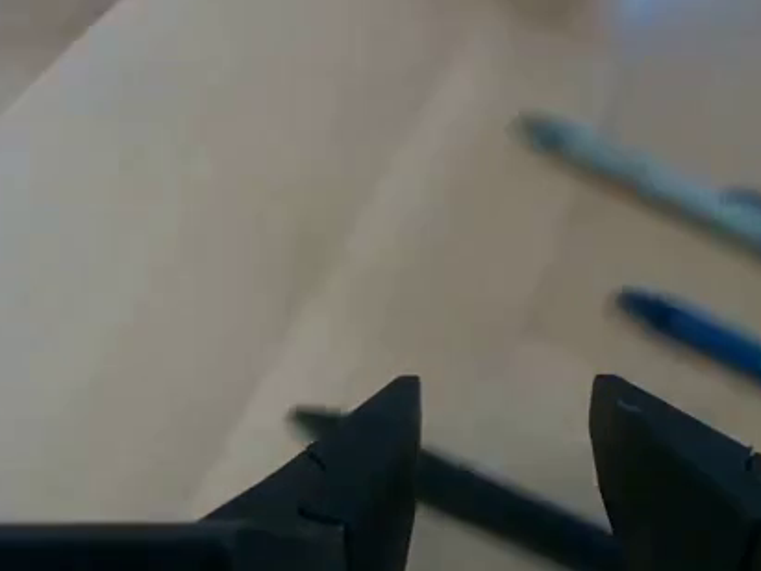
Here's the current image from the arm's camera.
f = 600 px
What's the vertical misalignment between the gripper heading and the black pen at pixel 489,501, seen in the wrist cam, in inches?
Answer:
Down 1.0 in.
